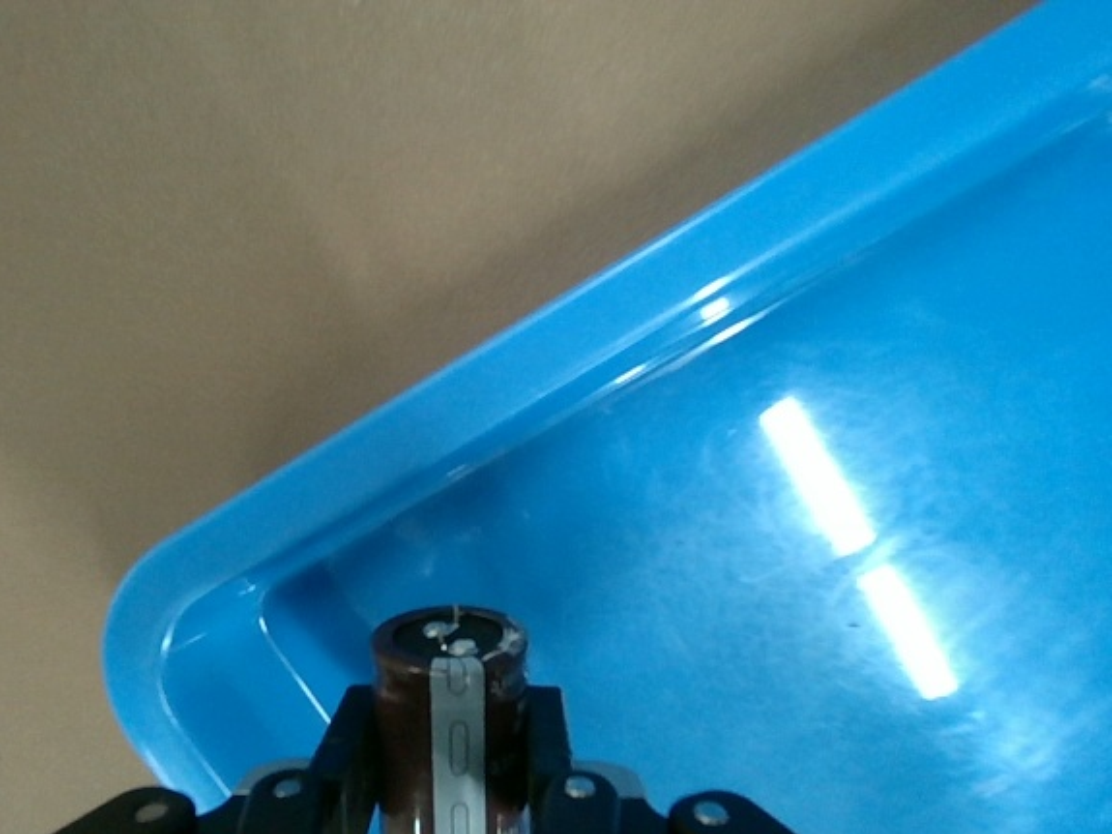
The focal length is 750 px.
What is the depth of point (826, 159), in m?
0.117
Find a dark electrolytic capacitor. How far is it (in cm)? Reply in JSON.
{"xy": [451, 685], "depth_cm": 12.9}
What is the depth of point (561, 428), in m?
0.163
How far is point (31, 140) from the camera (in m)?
0.159
